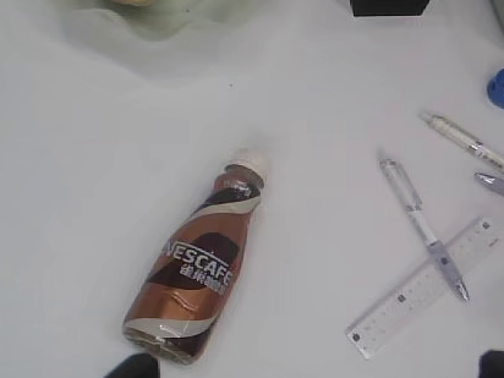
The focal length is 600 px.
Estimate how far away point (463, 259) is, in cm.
50.9
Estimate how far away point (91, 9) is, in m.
0.504
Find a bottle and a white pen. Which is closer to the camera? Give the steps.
Bottle: pixel (182, 296), depth ≈ 40.0 cm
White pen: pixel (395, 174), depth ≈ 51.9 cm
Depths: 40.0 < 51.9
Closer to the camera: bottle
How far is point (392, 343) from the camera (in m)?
0.481
